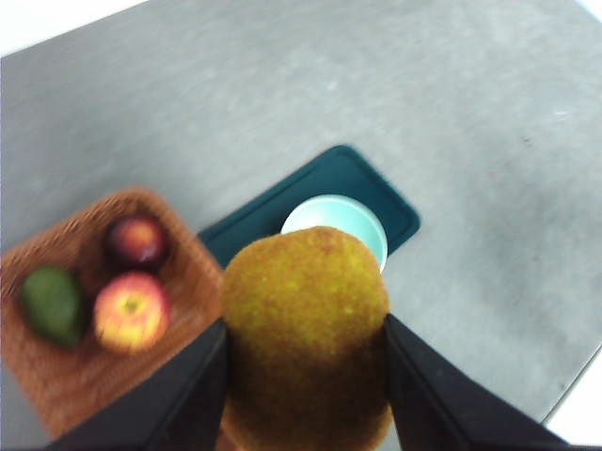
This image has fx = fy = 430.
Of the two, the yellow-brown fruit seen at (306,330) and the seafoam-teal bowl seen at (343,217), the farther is the seafoam-teal bowl.
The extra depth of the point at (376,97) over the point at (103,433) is 57.7 cm.
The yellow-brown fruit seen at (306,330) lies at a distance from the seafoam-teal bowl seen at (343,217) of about 41.5 cm.
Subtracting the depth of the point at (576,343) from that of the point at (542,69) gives 19.3 cm.
